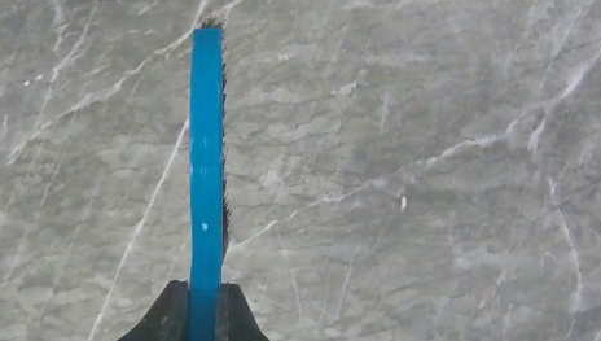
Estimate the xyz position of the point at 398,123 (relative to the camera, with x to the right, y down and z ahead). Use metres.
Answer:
(0.062, -0.030, 0.384)

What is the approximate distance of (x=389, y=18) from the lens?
1.296 ft

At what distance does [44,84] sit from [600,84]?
0.373 metres

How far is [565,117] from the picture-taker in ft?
1.253

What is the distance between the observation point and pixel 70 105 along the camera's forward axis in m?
0.394

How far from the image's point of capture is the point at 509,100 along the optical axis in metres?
0.384

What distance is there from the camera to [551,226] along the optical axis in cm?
37.2

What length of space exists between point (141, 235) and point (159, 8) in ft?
0.531

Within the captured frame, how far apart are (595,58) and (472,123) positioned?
3.34 inches

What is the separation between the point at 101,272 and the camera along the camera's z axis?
0.374 meters

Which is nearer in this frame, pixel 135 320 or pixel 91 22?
pixel 135 320

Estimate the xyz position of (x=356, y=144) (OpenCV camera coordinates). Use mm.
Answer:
(35, -16, 383)

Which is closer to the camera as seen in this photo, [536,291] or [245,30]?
[536,291]

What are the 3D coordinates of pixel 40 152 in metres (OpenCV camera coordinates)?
(-0.188, -0.014, 0.389)

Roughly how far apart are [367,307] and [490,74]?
17.0 cm

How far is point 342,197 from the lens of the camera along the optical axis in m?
0.378

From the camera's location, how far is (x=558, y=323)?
36.2cm

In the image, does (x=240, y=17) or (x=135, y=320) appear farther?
(x=240, y=17)

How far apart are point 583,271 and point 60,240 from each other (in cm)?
34.4

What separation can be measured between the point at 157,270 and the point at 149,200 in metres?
0.049

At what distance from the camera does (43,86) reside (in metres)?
0.396
